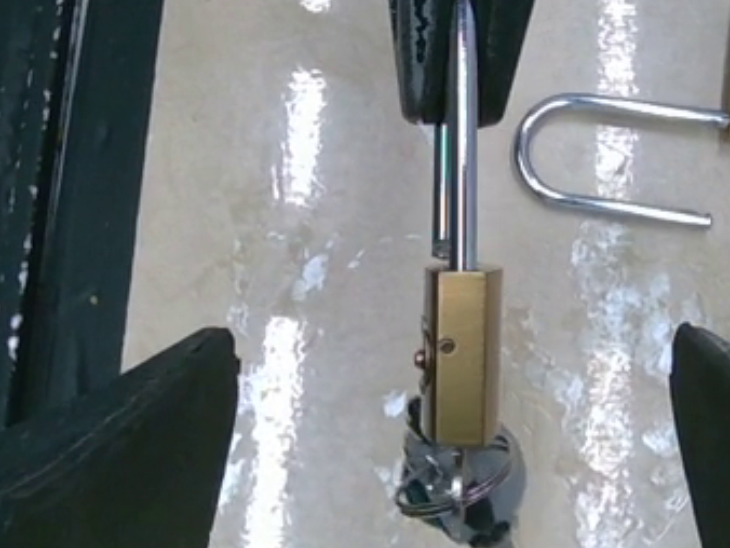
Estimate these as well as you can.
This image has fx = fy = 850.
> Can you tell how far pixel 238,93 is from the camera?
0.349 m
> From this vantage point, how far off is pixel 186,83?
0.352 m
> I want to know how far pixel 284,115 is from pixel 497,160.
0.088 m
> Quick one: depth of pixel 640,175?
0.321 m
> What's the z-distance of pixel 284,115 from the camera?
0.345 m
